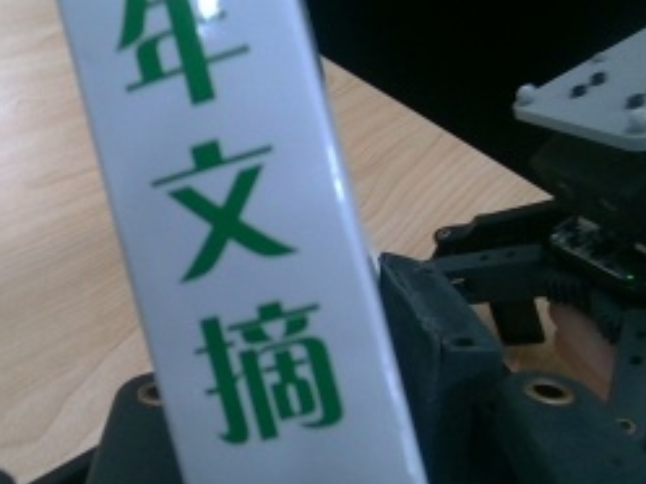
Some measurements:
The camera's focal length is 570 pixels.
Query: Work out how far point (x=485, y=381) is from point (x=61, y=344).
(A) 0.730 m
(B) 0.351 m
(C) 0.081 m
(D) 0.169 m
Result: D
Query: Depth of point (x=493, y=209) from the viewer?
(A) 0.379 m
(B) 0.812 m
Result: A
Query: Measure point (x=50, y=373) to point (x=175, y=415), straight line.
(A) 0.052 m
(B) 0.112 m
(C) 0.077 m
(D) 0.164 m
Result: D
